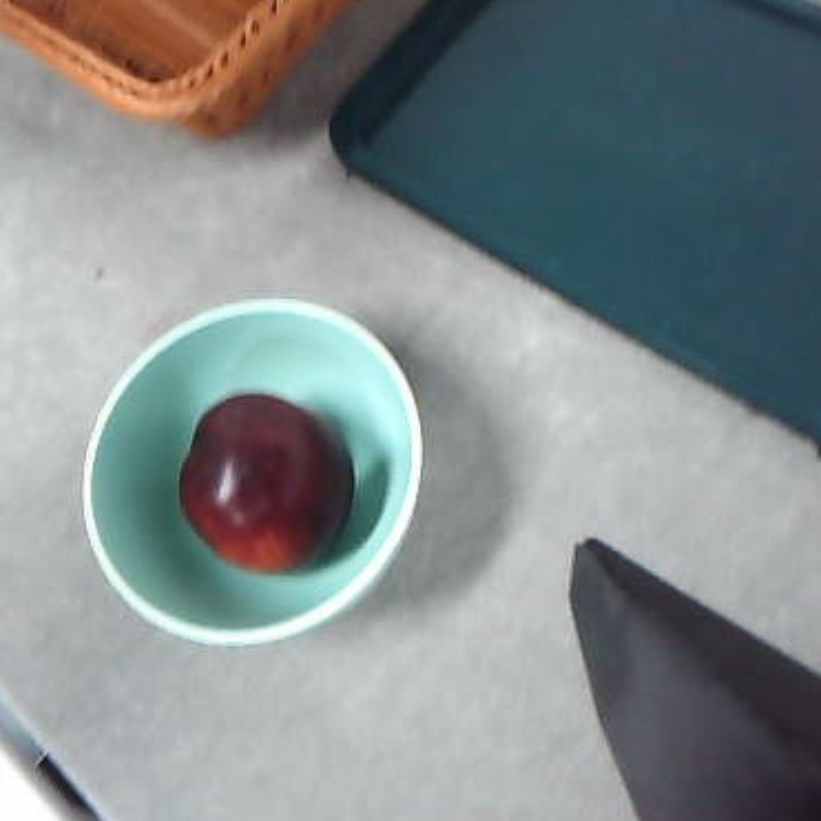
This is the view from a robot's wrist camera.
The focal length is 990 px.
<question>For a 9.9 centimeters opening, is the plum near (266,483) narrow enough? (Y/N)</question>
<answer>Y</answer>
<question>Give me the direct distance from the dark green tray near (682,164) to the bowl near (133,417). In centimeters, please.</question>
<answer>Around 23.8 centimeters, point to point.</answer>
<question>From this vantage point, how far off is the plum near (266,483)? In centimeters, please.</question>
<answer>33.5 centimeters or so.</answer>
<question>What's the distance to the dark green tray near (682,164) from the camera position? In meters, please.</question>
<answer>0.398 meters.</answer>
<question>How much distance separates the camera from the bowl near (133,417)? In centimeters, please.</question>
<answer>Its depth is about 37.9 centimeters.</answer>
